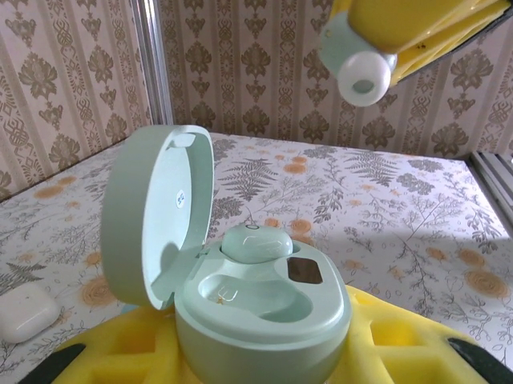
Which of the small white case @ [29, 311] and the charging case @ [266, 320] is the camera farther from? The small white case lies farther out.
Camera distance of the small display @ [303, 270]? The depth is 0.080 m.
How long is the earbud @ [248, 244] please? 0.021 m, roughly.
